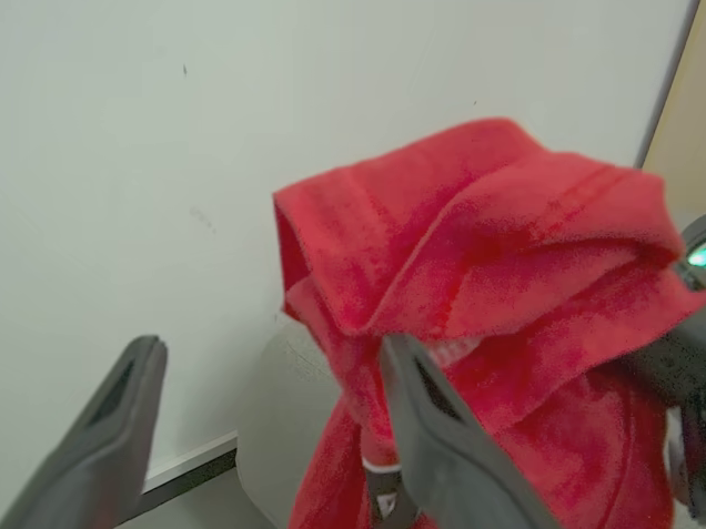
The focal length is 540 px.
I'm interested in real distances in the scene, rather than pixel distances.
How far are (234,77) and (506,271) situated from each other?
22.00 inches

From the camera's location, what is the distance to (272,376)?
0.619 meters

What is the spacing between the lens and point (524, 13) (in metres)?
0.983

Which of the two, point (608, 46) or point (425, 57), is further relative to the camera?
point (608, 46)

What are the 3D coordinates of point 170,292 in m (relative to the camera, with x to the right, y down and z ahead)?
(-0.225, 0.033, 0.649)

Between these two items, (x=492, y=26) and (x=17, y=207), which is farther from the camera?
(x=492, y=26)

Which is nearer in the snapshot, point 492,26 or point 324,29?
point 324,29

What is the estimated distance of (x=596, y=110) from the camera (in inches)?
52.26

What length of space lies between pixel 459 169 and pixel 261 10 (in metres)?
0.558

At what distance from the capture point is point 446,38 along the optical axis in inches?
33.94

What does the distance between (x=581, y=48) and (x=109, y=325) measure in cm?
104.5

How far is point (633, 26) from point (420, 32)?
714mm

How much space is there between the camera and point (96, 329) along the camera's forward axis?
58.5 centimetres

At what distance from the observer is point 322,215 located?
5.01 inches

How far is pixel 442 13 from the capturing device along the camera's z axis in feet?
2.735

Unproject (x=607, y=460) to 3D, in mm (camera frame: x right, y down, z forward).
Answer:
(69, 54, 155)

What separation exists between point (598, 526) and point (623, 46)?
136.6cm

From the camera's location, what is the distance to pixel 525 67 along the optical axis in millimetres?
1054

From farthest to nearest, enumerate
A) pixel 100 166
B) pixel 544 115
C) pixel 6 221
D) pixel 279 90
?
pixel 544 115 > pixel 279 90 > pixel 100 166 > pixel 6 221

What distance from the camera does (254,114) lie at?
2.150ft

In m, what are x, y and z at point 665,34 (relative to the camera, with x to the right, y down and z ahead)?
(0.721, -0.534, 1.418)

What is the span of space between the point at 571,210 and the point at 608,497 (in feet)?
0.263

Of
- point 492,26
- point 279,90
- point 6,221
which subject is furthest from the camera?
point 492,26
